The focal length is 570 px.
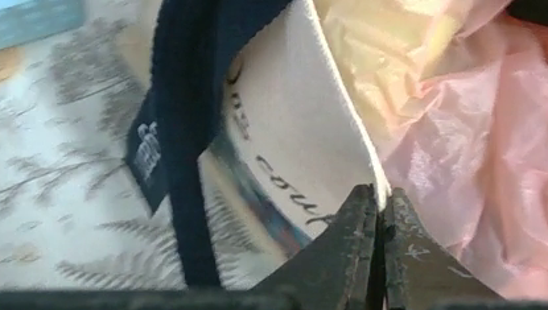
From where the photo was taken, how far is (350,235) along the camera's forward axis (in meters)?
0.105

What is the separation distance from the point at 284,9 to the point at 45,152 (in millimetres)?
266

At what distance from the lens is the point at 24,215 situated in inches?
14.02

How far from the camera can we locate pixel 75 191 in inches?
14.30

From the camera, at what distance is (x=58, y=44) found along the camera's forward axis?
378mm

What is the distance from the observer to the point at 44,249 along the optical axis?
13.95 inches

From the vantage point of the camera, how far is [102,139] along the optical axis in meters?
0.372

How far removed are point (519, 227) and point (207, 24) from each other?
136 millimetres

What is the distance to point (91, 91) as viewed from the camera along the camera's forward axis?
37.6cm

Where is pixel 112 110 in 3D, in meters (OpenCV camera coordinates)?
(-0.097, -0.028, 0.376)

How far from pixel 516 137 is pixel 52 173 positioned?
0.269 meters

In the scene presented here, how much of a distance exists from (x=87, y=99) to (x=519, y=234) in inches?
10.76

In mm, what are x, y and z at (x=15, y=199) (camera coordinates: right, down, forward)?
(-143, 25, 357)

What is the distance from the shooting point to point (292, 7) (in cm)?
13.4

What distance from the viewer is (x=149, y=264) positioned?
362mm

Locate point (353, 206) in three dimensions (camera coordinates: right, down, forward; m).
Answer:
(0.018, 0.011, 0.124)
